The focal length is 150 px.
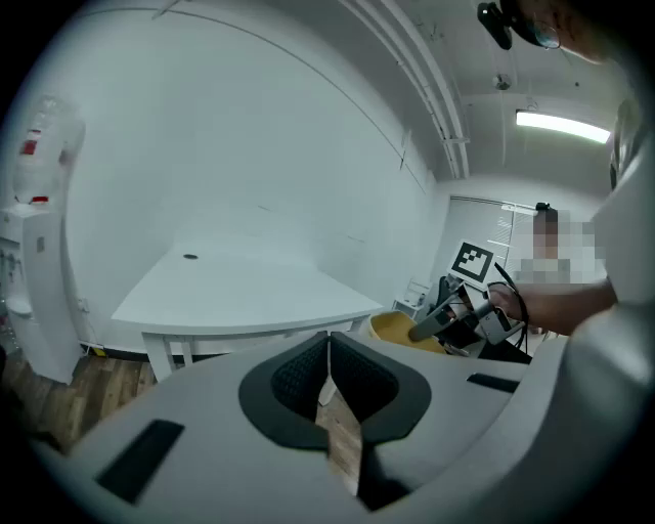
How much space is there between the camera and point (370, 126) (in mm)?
1540

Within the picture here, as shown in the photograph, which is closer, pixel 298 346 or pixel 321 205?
pixel 298 346

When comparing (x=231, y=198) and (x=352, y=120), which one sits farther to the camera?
(x=352, y=120)

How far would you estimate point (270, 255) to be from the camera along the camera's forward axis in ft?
3.801

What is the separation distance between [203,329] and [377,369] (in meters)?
0.402

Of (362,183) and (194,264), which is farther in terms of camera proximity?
(362,183)

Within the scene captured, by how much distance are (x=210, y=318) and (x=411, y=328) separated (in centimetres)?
45.9

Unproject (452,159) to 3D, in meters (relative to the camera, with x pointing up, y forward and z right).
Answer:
(2.175, 2.388, 2.637)

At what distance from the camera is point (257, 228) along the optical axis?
104.9 cm

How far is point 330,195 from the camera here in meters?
1.404

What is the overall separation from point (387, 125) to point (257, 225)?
229.3 cm

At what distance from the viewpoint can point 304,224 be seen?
1.299 metres

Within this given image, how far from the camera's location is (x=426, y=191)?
288.5 cm

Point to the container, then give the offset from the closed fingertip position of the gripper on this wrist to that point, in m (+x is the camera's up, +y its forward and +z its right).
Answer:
[401, 331], offset (-0.071, 0.137, 0.122)

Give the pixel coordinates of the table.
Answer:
(236, 292)

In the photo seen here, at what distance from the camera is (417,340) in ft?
0.760

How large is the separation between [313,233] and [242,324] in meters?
1.107

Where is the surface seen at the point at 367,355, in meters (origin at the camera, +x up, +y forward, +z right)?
(-0.050, 0.073, 0.021)

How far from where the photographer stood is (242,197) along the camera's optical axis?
3.048 ft
